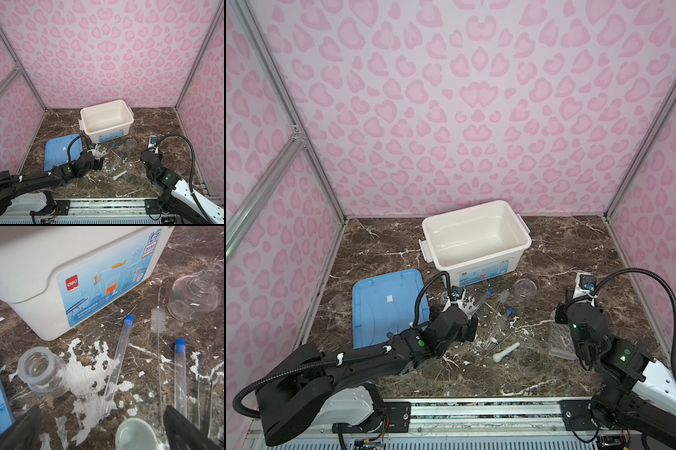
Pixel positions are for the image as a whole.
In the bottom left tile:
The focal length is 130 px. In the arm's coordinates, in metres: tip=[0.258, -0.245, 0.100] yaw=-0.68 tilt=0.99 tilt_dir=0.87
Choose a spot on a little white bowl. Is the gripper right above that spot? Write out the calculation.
Little white bowl: pixel (136, 437)
Spot straight below the gripper: (97, 415)
Offset right in the picture ≈ 0.044 m
Offset up in the picture ≈ -0.021 m
Picture right, in the arm's axes = (cos(yaw), sin(yaw)) = (cos(-0.68), sin(-0.68)) = (0.778, -0.629)
Picture up, in the arm's axes = (-sin(yaw), cos(yaw)) = (0.629, 0.778)
Move = offset right × picture right + offset up × picture up = 0.044 × (0.778, -0.629) + (-0.021) × (0.629, 0.778) = (0.021, -0.044) m
Target = tip + move = (0.258, -0.245) + (0.021, -0.044) = (0.279, -0.289) m
Distance to move = √(0.021² + (-0.044)²) = 0.049 m
Lined up (within 0.02 m)? 0.049 ≥ 0.02, so no
